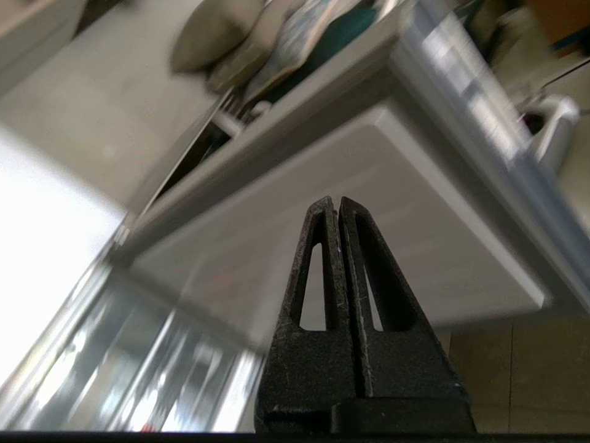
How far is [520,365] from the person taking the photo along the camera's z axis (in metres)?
1.242

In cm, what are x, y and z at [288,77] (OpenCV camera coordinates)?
(-2.3, -48.7, 134.4)

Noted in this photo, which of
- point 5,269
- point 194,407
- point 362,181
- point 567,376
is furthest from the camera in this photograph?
point 567,376

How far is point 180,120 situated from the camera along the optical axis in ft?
5.507

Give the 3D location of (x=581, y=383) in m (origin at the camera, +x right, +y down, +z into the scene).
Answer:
(0.813, 0.459, 1.097)

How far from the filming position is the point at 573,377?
1121 mm

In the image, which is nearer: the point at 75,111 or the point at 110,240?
the point at 110,240

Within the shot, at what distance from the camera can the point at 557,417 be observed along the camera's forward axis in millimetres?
1085

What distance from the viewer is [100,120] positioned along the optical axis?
1465mm

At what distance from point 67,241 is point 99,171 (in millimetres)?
928

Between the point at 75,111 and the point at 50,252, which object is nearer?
the point at 50,252

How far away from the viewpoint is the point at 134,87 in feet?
5.154

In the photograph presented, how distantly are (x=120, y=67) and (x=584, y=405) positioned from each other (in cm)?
190.4

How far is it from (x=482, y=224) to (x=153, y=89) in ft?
5.156

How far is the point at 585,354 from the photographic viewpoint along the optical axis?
1.134 metres

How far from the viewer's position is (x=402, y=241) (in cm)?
38.8

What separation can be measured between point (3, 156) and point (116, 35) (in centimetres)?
121.9

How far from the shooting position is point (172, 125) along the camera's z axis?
1.649 meters

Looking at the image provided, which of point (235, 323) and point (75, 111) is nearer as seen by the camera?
point (235, 323)

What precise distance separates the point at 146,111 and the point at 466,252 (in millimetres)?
1501

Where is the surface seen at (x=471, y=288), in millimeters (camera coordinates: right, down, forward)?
(190, 72, 423)

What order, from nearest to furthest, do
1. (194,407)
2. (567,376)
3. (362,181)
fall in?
(362,181) → (194,407) → (567,376)

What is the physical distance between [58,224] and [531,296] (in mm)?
633
